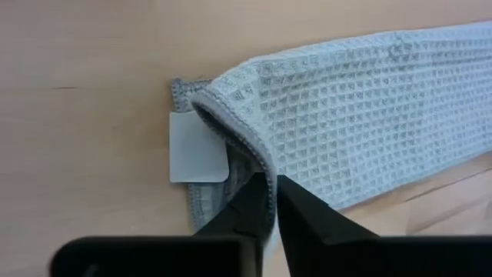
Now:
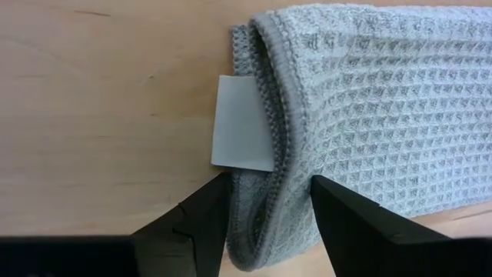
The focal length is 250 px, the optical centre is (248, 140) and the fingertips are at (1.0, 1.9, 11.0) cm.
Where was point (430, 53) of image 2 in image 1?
[324, 75]
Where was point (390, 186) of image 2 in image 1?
[326, 180]
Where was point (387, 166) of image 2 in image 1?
[320, 164]
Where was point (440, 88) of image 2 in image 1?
[345, 97]
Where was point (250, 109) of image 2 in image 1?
[198, 136]
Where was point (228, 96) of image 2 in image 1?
[178, 129]
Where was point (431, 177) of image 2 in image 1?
[361, 167]
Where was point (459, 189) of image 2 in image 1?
[387, 173]
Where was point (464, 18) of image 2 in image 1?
[341, 48]
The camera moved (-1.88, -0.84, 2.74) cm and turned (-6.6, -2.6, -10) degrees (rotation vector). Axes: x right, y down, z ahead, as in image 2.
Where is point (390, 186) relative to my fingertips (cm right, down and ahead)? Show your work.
Match in image 1: (326, 180)
Lens distortion: small
With the camera's turn undone = (326, 180) rotated by (6.6, 2.6, 10) degrees = (332, 165)
Disparity in x = 332 - 390 = -58 px
Pixels from centre = 332 - 248 = 84 px
Depth = (focal length * move right - pixels from centre * move ahead) / disparity = (250 * (-1.88) - 84 * 2.74) / (-58) = (-470 - 230.16) / (-58) = -700.16 / (-58) = 12.1 cm
Right of the camera = (x - centre x) * depth / focal length = (390 - 248) * 12.1 / 250 = 6.9 cm
Down from the camera = (y - centre y) * depth / focal length = (186 - 140) * 12.1 / 250 = 2.2 cm
From the fingertips = (right, down, depth) - fingertips = (6.9, 2.2, 12.1) - (1.0, 1.9, 11.0) = (5.9, 0.3, 1.1) cm
If I closed now, would that point be between the fingertips? no
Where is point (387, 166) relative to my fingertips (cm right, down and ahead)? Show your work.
Match in image 1: (320, 164)
Lens distortion: small
With the camera's turn undone = (320, 164) rotated by (6.6, 2.6, 10) degrees = (329, 149)
Disparity in x = 329 - 387 = -58 px
Pixels from centre = 329 - 248 = 81 px
Depth = (focal length * move right - pixels from centre * move ahead) / disparity = (250 * (-1.88) - 81 * 2.74) / (-58) = (-470 - 221.94) / (-58) = -691.94 / (-58) = 11.9 cm
Right of the camera = (x - centre x) * depth / focal length = (387 - 248) * 11.9 / 250 = 6.6 cm
Down from the camera = (y - centre y) * depth / focal length = (166 - 140) * 11.9 / 250 = 1.2 cm
From the fingertips = (right, down, depth) - fingertips = (6.6, 1.2, 11.9) - (1.0, 1.9, 11.0) = (5.6, -0.7, 0.9) cm
If I closed now, would that point be between the fingertips? no
